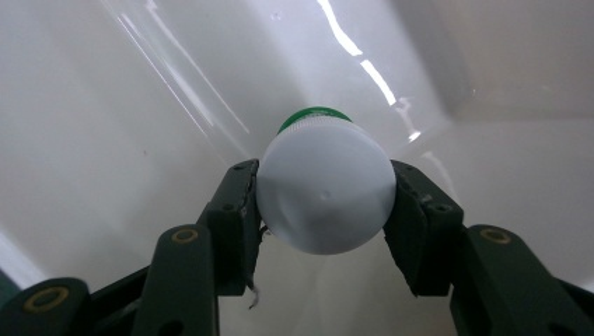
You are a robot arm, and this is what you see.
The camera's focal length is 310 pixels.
Would you say the surface at 125,90 lies more than 23 cm from where the camera is? (Y/N) N
Would you say the surface at 472,58 lies more than 28 cm from where the camera is? (Y/N) N
Would you say the surface at 398,213 lies more than 5.1 cm from where the camera is? (Y/N) Y
